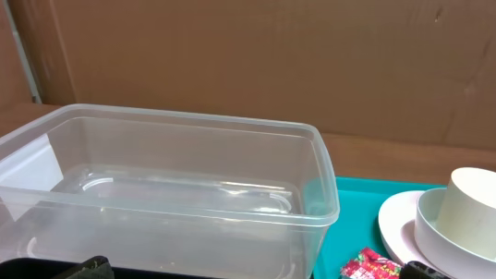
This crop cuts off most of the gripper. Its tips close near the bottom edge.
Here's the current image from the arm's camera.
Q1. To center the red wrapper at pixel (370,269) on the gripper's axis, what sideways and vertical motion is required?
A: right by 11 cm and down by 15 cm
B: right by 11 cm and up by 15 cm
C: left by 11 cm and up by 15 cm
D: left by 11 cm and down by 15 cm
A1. A

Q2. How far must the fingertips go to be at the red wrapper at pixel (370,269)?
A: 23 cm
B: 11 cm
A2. A

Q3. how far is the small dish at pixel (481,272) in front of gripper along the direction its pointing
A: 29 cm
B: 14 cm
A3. B

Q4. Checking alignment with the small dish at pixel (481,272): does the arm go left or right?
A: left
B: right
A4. B

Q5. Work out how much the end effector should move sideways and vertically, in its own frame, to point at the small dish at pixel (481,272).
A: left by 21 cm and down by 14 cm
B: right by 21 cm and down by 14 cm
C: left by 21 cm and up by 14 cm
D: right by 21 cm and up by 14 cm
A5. B

